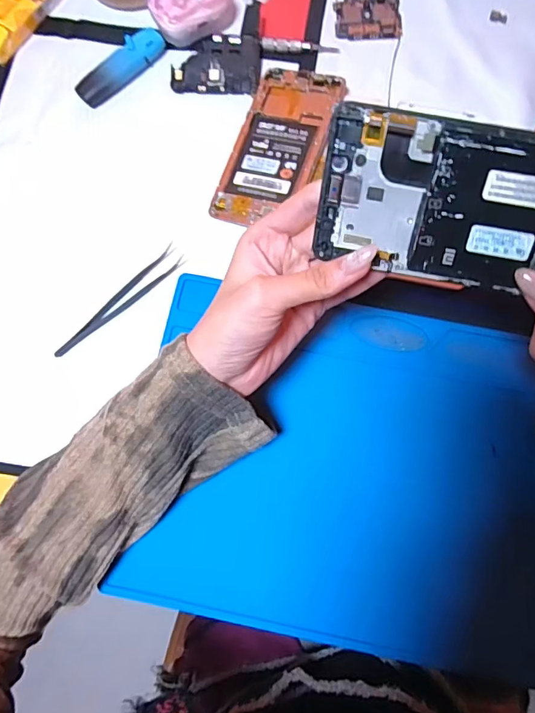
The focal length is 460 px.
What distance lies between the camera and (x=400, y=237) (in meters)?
0.227

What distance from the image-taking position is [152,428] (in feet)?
0.874

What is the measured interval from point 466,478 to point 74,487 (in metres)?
0.252

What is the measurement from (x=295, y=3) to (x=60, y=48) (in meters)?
0.207

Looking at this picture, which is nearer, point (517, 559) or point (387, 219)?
point (387, 219)

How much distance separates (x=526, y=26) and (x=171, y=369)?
0.416 metres

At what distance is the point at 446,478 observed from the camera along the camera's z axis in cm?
31.8

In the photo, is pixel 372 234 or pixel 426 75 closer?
pixel 372 234

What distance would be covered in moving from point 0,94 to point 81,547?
1.223 ft

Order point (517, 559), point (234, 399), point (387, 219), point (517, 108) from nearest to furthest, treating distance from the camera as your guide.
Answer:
point (387, 219) → point (234, 399) → point (517, 559) → point (517, 108)

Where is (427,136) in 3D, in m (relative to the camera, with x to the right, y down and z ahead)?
(0.073, -0.099, 0.203)

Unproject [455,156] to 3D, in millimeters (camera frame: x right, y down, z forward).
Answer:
(87, -91, 205)

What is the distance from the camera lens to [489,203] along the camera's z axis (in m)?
0.211

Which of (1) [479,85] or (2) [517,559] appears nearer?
(2) [517,559]

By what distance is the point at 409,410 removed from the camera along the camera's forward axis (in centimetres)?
32.9

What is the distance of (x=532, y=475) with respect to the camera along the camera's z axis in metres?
0.300

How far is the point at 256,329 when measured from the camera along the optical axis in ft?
0.776

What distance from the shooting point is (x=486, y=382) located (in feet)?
1.032

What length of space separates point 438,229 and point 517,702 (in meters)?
0.493

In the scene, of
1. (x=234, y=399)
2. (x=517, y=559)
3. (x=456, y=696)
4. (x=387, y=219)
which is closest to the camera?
(x=387, y=219)

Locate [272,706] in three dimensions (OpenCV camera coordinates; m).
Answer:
(0.007, 0.298, 0.397)

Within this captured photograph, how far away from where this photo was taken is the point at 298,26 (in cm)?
39.6

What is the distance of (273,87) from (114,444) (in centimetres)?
30.5
